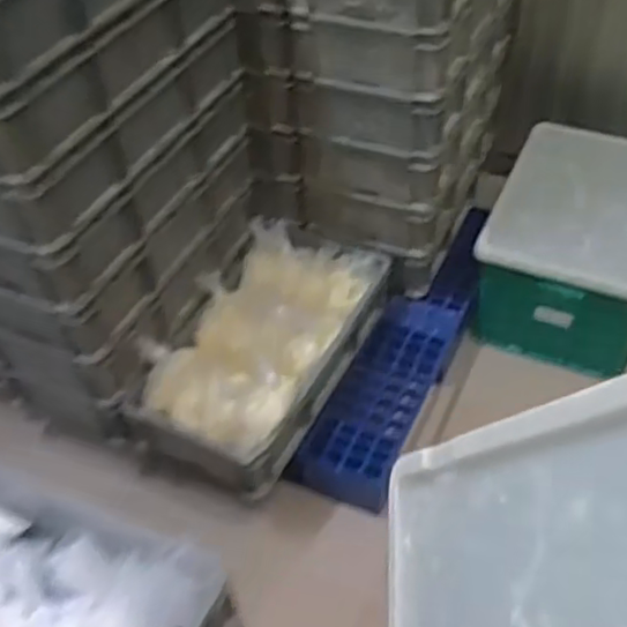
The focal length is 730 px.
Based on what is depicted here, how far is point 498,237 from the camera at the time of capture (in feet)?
5.844

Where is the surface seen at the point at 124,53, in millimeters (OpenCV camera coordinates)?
(-328, -450, 1281)

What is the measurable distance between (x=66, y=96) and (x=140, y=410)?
2.242 feet

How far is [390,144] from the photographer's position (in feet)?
5.556

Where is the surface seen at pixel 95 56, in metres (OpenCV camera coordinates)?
(-0.358, -0.422, 1.214)

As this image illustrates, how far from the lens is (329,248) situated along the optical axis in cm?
183.0

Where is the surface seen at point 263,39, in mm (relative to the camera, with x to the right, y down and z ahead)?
(-110, -605, 1631)

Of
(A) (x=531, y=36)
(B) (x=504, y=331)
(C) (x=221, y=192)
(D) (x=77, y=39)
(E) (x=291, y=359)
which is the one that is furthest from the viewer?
(A) (x=531, y=36)

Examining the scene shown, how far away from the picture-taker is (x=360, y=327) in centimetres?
180.6

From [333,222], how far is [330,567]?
0.857 meters

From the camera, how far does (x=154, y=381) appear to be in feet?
5.246

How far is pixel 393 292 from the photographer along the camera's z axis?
1954 millimetres

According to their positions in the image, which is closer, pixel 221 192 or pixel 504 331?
pixel 221 192

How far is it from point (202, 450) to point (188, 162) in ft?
2.038

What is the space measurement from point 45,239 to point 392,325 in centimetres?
97.7

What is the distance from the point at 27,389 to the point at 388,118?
106.5 centimetres

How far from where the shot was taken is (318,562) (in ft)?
5.514

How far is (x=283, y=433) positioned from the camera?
1.530 meters

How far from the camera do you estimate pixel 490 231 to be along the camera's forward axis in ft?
5.918

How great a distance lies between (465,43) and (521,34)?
2.895 feet

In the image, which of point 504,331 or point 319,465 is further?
point 504,331

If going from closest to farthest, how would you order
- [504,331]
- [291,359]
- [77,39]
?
[77,39] < [291,359] < [504,331]

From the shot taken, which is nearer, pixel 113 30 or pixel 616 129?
pixel 113 30
